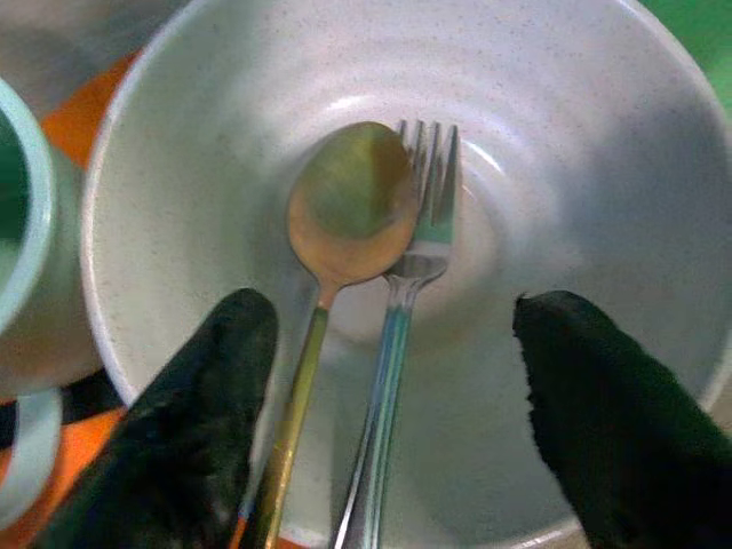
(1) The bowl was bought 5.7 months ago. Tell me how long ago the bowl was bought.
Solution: The bowl was bought 5.7 months ago.
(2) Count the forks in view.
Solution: There is one fork in view.
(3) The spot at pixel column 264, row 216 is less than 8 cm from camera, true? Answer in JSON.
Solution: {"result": false}
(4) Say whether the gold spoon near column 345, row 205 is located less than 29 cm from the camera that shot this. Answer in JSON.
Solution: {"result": true}
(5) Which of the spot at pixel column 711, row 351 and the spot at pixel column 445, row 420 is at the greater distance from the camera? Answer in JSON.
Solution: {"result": "spot at pixel column 445, row 420"}
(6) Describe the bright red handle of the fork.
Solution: The fork's handle is not bright red; it is silver.
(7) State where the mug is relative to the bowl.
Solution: next to the bowl, on its left
